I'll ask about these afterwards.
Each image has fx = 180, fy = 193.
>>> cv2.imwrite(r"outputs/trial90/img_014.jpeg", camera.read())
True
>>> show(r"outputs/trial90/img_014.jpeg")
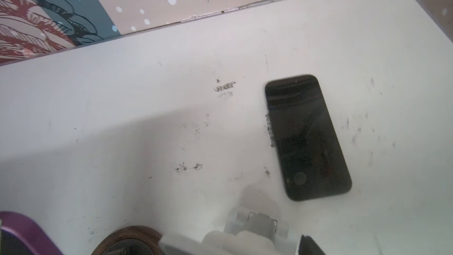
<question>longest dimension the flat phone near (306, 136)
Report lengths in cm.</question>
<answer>14.8 cm</answer>
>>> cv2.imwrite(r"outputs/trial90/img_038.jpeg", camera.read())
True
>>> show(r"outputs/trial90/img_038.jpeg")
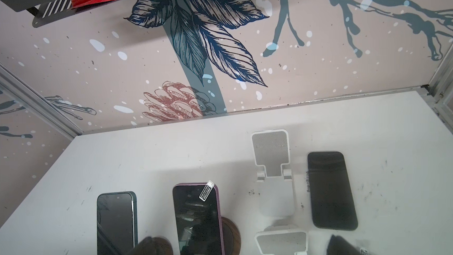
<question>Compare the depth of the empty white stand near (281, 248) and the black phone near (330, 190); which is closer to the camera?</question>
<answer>the empty white stand</answer>
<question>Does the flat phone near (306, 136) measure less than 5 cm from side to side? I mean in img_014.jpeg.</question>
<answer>no</answer>
